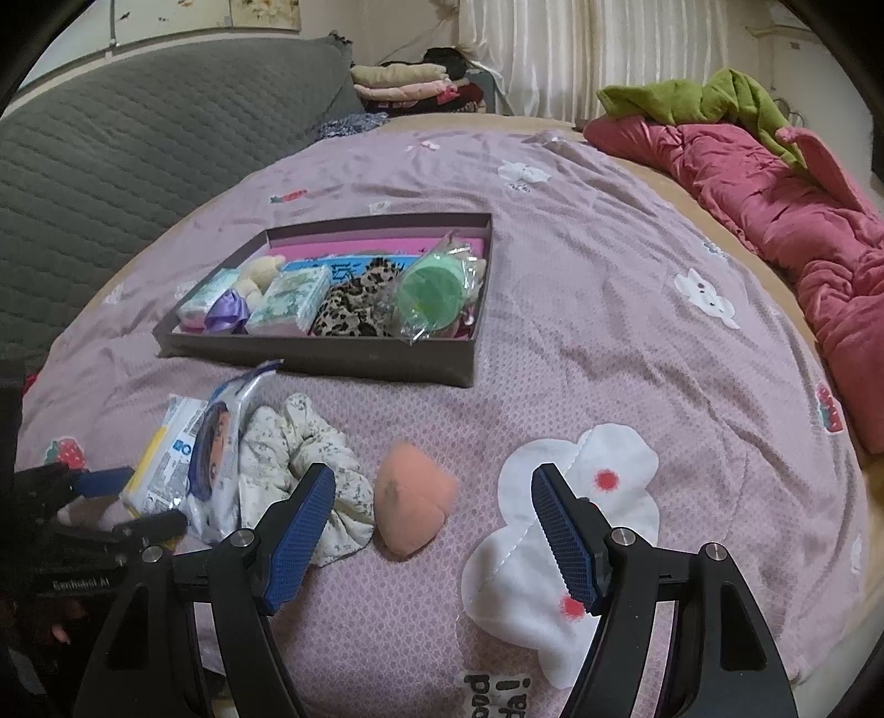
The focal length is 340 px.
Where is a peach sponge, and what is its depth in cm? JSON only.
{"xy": [412, 514], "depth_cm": 13.9}
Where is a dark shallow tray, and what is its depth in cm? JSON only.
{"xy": [332, 359], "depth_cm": 21.2}
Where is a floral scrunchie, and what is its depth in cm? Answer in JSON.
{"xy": [299, 453], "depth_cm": 16.5}
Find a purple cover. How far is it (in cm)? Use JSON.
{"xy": [608, 310], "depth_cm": 25.3}
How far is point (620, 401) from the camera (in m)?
0.198
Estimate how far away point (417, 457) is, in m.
0.152
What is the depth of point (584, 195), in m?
0.434
